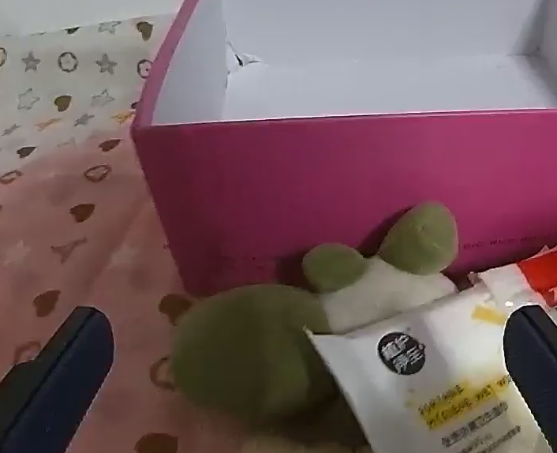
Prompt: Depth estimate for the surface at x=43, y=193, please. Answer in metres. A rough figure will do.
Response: Its depth is about 0.32 metres.

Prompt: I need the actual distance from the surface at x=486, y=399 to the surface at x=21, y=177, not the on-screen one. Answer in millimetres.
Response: About 346 millimetres apart.

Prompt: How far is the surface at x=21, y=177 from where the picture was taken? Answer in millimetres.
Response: Close to 341 millimetres.

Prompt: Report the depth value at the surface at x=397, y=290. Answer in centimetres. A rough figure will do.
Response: It's about 18 centimetres away.

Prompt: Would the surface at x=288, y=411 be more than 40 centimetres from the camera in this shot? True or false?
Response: False.

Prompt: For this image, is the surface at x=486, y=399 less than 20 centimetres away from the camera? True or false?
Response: True.

